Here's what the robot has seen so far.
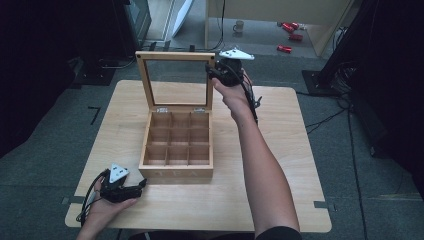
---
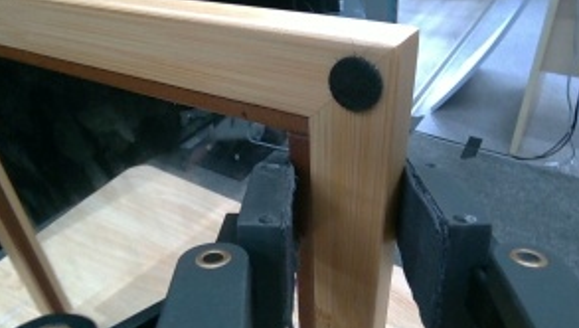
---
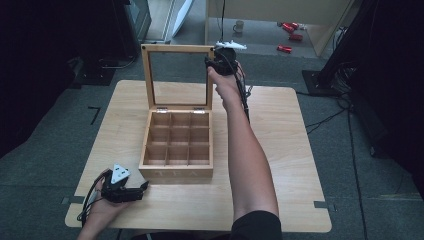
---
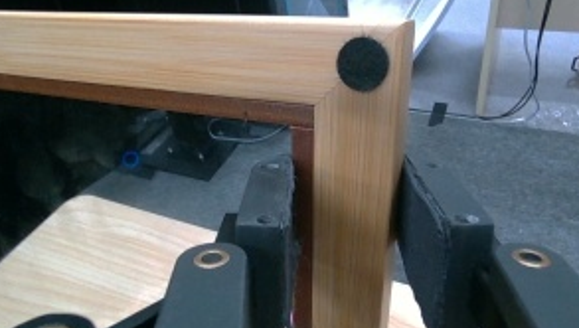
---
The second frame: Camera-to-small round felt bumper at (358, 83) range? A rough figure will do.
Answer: Around 8 cm.
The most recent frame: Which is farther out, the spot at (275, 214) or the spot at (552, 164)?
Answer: The spot at (552, 164).
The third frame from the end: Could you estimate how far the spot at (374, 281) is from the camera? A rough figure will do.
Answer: Around 10 cm.
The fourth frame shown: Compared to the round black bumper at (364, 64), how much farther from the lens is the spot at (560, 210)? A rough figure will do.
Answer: Around 106 cm.
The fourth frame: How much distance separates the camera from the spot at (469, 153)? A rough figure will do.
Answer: Around 136 cm.
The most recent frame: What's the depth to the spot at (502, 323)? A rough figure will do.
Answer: Around 7 cm.
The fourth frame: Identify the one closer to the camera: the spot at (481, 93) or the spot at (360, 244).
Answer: The spot at (360, 244).
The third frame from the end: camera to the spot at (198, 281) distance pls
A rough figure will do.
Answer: Around 6 cm.
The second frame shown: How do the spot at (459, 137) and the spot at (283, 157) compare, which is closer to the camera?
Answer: The spot at (283, 157).
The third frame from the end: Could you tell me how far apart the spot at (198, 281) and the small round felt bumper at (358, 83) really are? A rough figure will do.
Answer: Around 4 cm.
